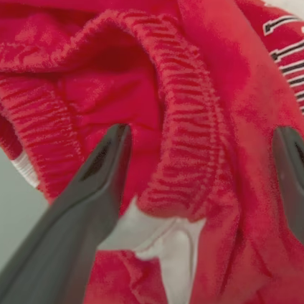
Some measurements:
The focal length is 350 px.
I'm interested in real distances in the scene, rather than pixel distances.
| Euclidean distance the spot at pixel (74, 110) to the spot at pixel (188, 261) | 0.07 metres |
| the spot at pixel (188, 261) depth (from camera) | 0.10 metres |
| the spot at pixel (1, 247) distance to camera | 0.56 metres |
